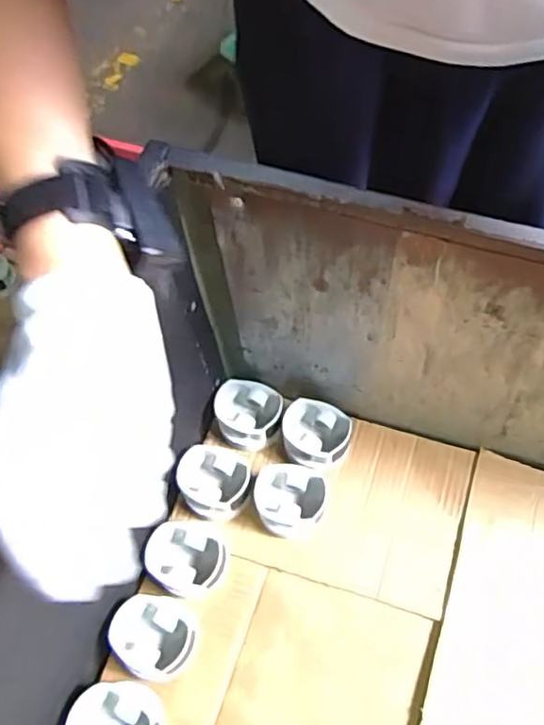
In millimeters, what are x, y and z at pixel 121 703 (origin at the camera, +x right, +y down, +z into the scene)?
(-136, 312, 559)

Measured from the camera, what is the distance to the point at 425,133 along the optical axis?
47.1cm

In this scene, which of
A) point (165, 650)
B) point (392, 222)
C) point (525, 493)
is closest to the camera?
point (392, 222)

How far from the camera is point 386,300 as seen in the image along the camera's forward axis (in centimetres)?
52.2

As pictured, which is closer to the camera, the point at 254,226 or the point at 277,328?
the point at 254,226

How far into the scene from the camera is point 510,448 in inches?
26.50

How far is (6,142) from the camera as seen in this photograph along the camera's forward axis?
332 millimetres

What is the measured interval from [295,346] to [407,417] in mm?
163

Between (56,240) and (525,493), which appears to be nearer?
(56,240)

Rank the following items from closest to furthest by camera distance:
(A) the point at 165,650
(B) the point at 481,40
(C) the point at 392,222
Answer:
1. (B) the point at 481,40
2. (C) the point at 392,222
3. (A) the point at 165,650

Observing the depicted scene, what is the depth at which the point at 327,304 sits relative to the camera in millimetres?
556

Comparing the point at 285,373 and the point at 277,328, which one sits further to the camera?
the point at 285,373

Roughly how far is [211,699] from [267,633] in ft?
0.261

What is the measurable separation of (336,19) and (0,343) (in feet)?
3.201

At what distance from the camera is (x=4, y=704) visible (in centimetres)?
46.4

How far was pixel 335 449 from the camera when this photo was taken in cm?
66.5

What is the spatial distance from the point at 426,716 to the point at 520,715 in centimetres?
9.2

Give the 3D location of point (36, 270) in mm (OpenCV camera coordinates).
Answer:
(-122, -48, 333)

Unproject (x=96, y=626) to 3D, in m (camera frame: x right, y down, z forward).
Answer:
(-0.162, 0.247, 0.577)

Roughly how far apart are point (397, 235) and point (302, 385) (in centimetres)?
29.6

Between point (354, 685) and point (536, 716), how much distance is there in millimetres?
176

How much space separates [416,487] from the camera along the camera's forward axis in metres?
0.680

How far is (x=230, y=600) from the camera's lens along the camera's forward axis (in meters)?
0.632
